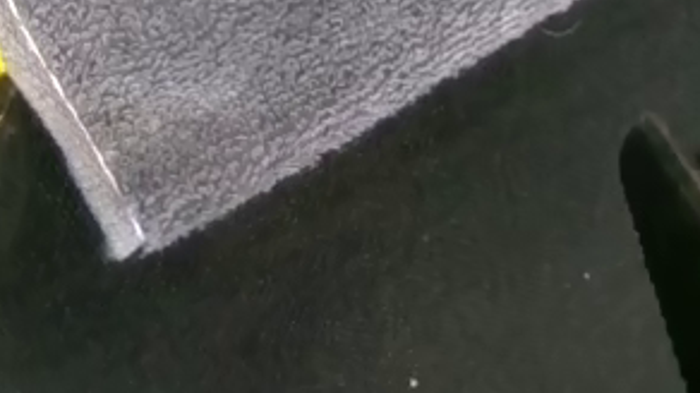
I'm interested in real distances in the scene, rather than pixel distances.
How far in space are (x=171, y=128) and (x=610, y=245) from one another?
11.8 cm

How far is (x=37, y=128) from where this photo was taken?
11.4cm

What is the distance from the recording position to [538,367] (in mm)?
198

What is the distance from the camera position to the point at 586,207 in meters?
0.185

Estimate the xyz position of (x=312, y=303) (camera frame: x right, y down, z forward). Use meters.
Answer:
(-0.008, 0.021, 0.156)

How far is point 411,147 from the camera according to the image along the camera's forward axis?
15.4 cm

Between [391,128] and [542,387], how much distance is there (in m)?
0.089

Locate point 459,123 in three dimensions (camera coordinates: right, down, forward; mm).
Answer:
(21, -14, 158)

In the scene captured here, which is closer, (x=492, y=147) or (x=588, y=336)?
(x=492, y=147)

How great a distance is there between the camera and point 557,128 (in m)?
0.171

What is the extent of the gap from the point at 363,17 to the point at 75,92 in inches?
1.96

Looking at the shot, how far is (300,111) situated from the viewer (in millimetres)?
131

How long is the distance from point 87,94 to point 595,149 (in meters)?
0.115

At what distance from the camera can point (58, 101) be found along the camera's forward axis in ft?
0.362

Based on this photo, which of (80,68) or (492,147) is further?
(492,147)

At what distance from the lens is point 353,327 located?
0.537ft

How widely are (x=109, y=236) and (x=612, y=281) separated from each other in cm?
12.8

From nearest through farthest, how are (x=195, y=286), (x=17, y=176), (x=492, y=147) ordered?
(x=17, y=176)
(x=195, y=286)
(x=492, y=147)

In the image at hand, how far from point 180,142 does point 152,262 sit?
0.026 meters

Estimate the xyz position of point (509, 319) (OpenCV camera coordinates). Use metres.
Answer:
(0.036, 0.029, 0.186)

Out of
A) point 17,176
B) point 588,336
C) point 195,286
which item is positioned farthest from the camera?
point 588,336

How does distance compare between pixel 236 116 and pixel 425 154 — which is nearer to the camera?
pixel 236 116

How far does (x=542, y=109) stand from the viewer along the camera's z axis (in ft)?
0.549
